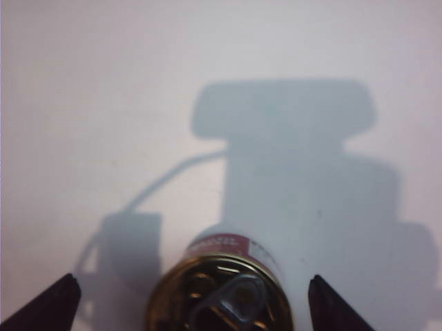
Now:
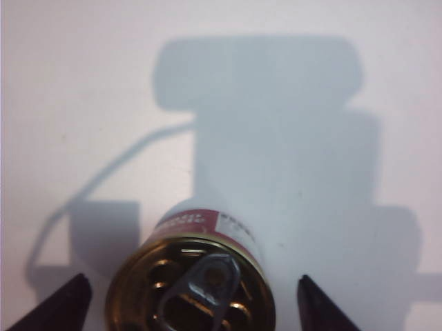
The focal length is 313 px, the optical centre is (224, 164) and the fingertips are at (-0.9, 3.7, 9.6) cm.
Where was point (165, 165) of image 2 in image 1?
[200, 189]
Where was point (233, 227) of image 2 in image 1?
[263, 254]
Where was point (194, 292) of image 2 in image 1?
[224, 306]
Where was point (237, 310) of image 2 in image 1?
[260, 328]
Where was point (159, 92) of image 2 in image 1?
[196, 124]
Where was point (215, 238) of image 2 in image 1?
[250, 261]
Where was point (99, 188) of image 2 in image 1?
[142, 206]
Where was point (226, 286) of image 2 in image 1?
[253, 306]
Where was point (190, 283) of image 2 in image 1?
[222, 298]
